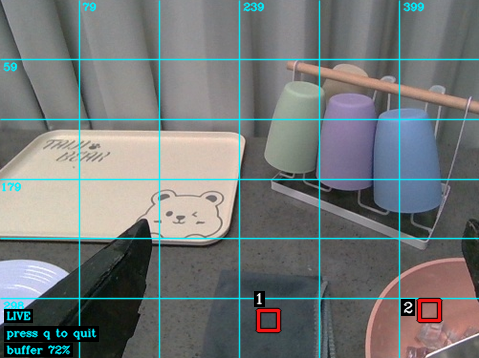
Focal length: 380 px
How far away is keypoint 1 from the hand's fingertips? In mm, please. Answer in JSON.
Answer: {"value_mm": 316}
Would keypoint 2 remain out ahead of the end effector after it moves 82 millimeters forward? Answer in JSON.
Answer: {"value": true}
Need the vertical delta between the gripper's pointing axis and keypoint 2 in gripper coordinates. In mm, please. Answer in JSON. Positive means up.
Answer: {"up_mm": -225}
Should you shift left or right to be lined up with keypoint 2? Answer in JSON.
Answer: {"value": "right"}
